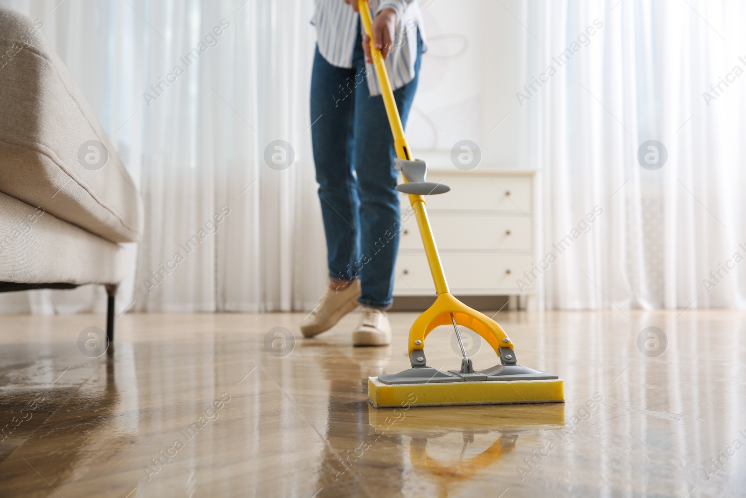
Along the camera's viewing axis, the white chest of drawers is 10.1 feet out.
The span of the white chest of drawers from edge to edge is 2.3 feet.
The mop head appears at a camera distance of 3.9 feet.
When sizing up the mop head and the metal sofa leg, the larger one is the mop head.
The object referred to as the gray plastic clamp on mop is roughly 0.3 feet long.
Between the gray plastic clamp on mop and the white sneaker near (331, 309), the one lying at greater depth is the white sneaker.
